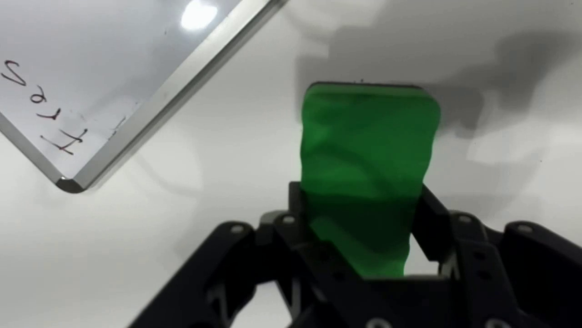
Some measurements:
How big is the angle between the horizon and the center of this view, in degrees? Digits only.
68
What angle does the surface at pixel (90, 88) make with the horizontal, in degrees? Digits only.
1
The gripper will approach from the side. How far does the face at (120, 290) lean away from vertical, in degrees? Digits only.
90
